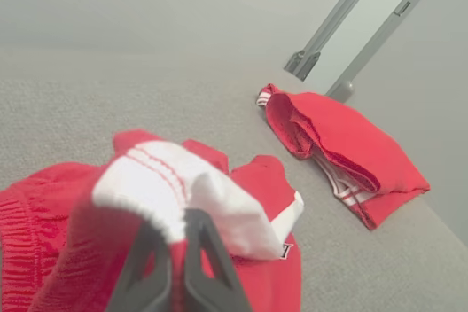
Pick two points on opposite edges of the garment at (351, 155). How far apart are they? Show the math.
Actual span ≈ 18.3 cm
Edges: (288, 94), (402, 205)
Apparent span = √((402 − 288)² + (205 − 94)²) = 159 px
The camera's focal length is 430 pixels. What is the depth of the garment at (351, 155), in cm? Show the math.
Distance from the camera = focal length × actual span ÷ apparent span = 430 × 18.3 ÷ 159 = 49.5 cm
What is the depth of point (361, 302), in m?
0.352
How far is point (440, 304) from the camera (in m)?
0.410
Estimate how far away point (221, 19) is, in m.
0.900
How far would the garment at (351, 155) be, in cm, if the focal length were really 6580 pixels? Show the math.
Distance from the camera = focal length × actual span ÷ apparent span = 6580 × 18.3 ÷ 159 = 757.3 cm
